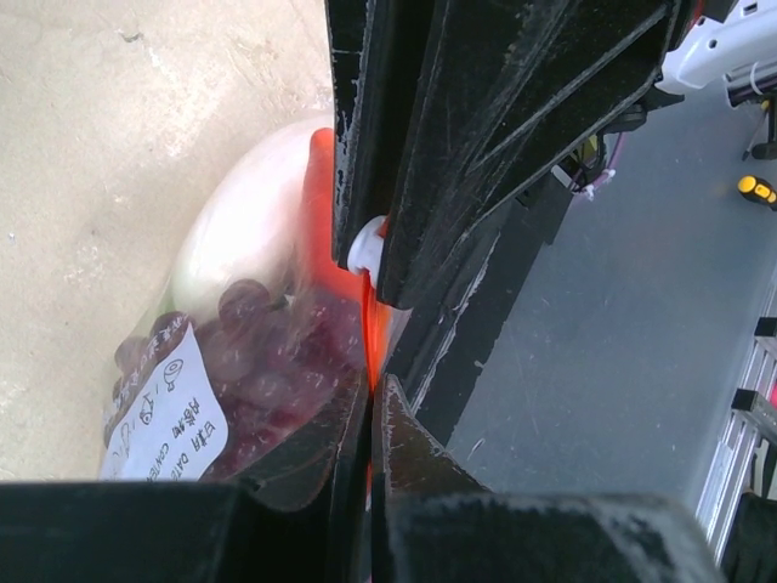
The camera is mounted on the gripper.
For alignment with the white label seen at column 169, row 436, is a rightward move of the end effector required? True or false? False
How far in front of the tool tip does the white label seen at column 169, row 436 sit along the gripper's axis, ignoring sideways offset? Around 0.9 centimetres
